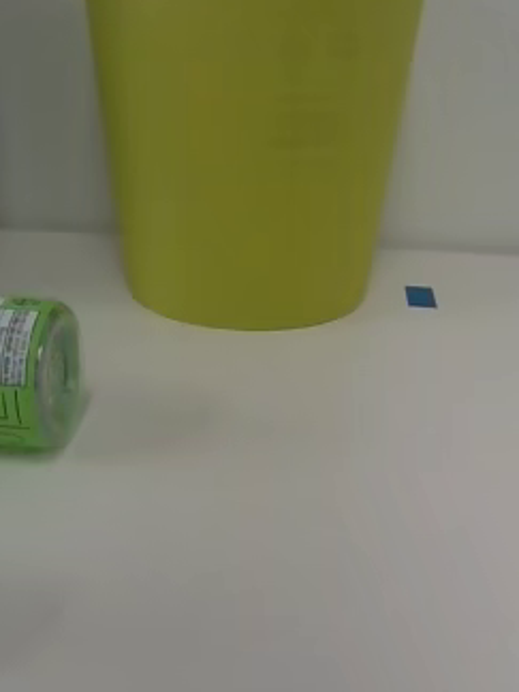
Input: Under 90 centimetres from the camera, the point at <216, 180>? (Y/N)
Output: Y
Input: The point at <349, 229> or the point at <65, 641>: which one is farther away from the camera?
Output: the point at <349, 229>
Input: If I'm looking through this camera, how far away is the point at <349, 255>?
Output: 50.6 centimetres
Input: Guess how far the point at <483, 41> is from the lens.
Output: 60.2 centimetres
Input: The point at <171, 611> — depth?
Output: 27.9 centimetres
Input: Can you tell how far the point at <58, 460> is from the camera?
Output: 36.4 centimetres
